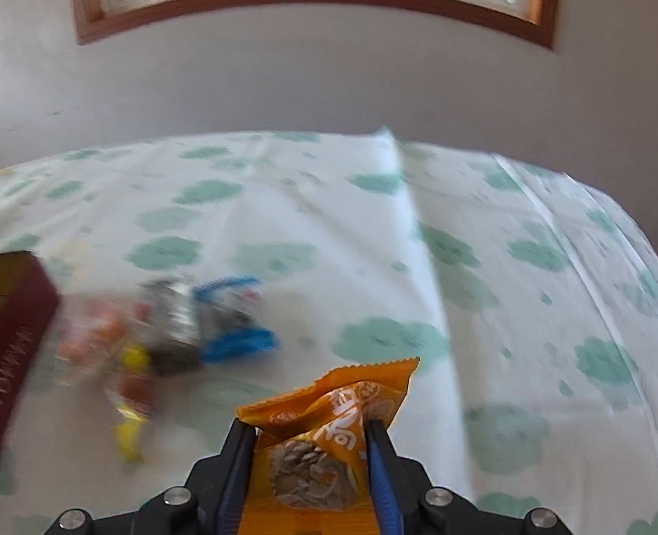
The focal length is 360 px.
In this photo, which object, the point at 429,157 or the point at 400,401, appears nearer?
the point at 400,401

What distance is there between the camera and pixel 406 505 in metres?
0.066

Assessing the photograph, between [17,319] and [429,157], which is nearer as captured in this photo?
[17,319]

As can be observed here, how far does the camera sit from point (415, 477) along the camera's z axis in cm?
7.8

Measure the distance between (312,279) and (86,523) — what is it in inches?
8.44

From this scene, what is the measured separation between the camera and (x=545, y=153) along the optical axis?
1.060 m

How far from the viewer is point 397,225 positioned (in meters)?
0.313

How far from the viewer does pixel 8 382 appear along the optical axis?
6.06 inches

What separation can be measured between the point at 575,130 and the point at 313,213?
118.9cm

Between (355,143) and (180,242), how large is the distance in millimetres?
279

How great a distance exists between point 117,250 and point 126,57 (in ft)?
3.588

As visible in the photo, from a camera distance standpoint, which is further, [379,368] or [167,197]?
[167,197]

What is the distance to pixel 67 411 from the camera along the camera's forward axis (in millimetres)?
162

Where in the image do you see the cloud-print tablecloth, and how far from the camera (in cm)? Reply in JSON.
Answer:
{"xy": [489, 290], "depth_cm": 25.8}

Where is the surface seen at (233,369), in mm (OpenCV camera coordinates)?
(-55, 57, 195)

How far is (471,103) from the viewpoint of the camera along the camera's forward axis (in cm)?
100.3

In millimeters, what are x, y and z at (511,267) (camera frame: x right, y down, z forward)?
(158, -6, 284)

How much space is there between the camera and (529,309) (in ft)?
0.809

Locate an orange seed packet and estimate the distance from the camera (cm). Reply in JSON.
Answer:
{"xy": [325, 455], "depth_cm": 9.5}
